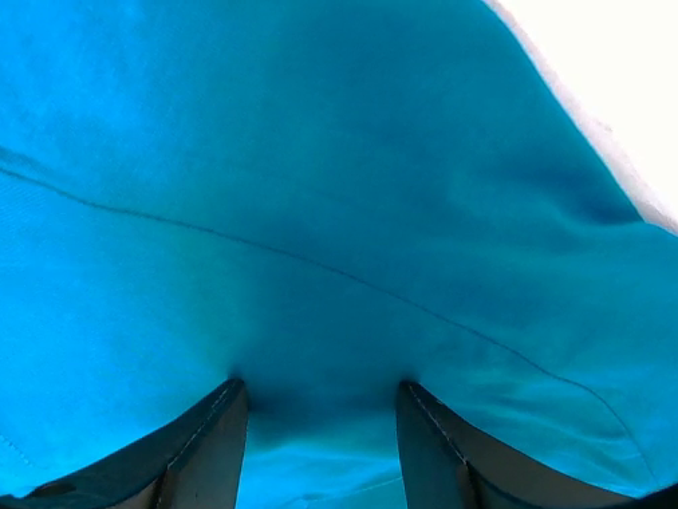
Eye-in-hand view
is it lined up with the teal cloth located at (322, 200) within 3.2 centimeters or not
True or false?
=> False.
